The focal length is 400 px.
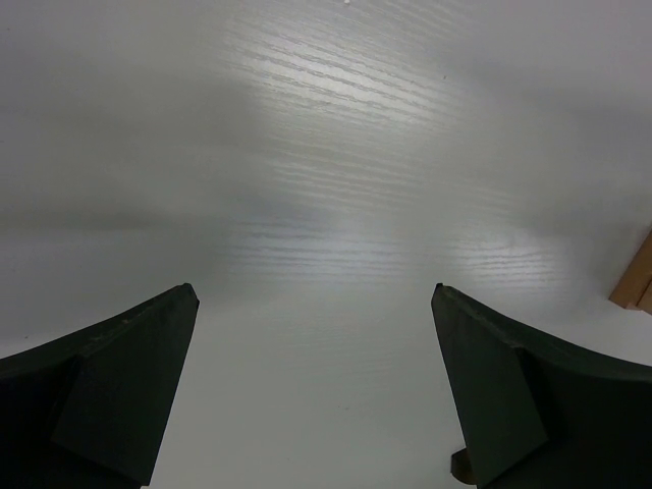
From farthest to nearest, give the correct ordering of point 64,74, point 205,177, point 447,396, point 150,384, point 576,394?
point 447,396
point 205,177
point 64,74
point 150,384
point 576,394

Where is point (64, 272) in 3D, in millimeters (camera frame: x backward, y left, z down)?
(-163, 109, 11)

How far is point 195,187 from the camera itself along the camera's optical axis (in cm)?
16.7

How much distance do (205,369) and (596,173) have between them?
0.865 feet

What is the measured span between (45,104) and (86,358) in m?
0.101

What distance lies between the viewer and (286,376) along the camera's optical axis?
23.2 centimetres

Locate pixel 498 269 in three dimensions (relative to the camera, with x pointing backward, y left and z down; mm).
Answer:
(-258, -109, 16)

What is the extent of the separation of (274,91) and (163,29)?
0.045 meters

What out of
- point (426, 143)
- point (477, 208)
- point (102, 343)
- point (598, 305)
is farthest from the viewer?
point (598, 305)

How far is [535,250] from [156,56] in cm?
24.3

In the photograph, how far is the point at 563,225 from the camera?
262 millimetres

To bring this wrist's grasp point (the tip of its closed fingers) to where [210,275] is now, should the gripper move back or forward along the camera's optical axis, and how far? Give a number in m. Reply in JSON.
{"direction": "forward", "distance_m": 0.038}

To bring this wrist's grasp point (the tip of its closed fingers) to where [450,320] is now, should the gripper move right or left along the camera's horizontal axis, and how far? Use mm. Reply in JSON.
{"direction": "right", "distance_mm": 46}

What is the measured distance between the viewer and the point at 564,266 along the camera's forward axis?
11.12 inches

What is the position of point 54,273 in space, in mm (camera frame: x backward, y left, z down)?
(-162, 113, 12)

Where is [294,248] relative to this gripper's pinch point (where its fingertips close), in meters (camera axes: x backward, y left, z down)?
(-0.047, 0.010, -0.017)

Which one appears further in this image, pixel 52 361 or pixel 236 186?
pixel 236 186

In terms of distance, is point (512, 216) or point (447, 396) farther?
point (447, 396)

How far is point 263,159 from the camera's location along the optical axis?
172 millimetres

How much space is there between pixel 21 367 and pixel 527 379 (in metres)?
0.098

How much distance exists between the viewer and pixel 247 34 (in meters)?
0.149

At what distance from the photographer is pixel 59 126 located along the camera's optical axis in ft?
0.461

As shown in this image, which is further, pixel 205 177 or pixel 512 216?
pixel 512 216

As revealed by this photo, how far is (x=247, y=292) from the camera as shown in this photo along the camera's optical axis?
0.650ft

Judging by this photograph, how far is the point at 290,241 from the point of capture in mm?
194

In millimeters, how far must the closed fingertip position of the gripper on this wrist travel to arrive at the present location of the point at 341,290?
71

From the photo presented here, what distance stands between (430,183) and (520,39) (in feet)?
0.262
